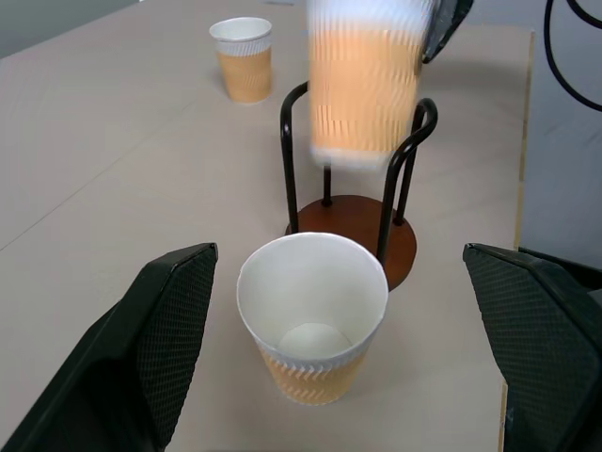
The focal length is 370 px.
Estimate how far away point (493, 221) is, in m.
0.32
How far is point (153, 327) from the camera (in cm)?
6.5
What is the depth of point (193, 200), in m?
0.35
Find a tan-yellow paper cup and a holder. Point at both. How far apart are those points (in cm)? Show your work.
Tan-yellow paper cup: at (312, 294), depth ≈ 22.5 cm
Holder: at (348, 216), depth ≈ 31.6 cm
Difference in the image plane ≈ 6.0 cm
Depth difference = 31.6 - 22.5 = 9.1 cm
Straight-line distance = sqrt(difference in the image plane^2 + depth difference^2) = sqrt(6.0^2 + 9.1^2) = 10.9 cm
